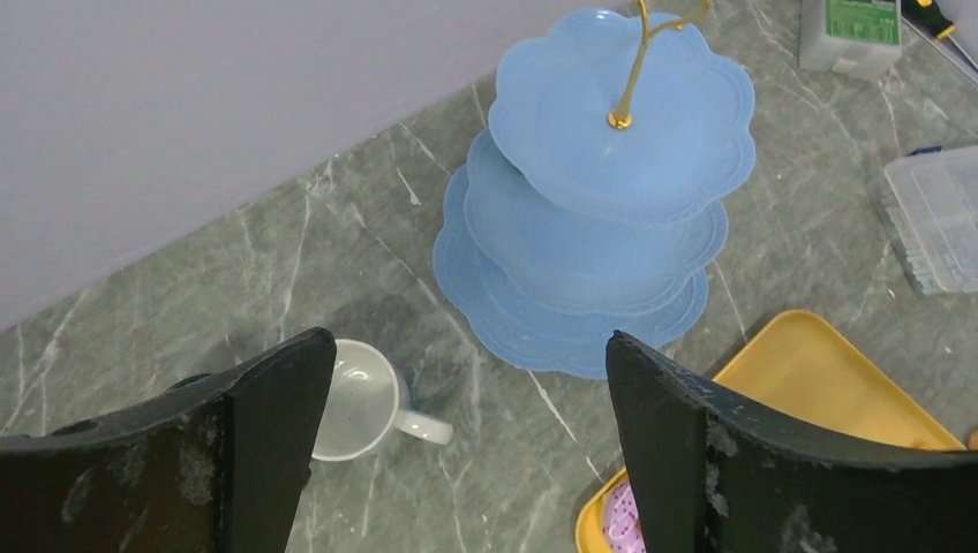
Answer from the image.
Which way is the white mug at (360, 398) from the fingertips, left or right, and how far in centimeters? Return JSON. Positive means right. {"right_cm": -10.3}
Find the depth of the light-blue three-tier stand at (577, 254). Answer in centimeters. Return JSON. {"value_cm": 37.8}
Need depth of the white mug at (360, 398) from the camera. Answer in centimeters. Return JSON. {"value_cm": 42.1}
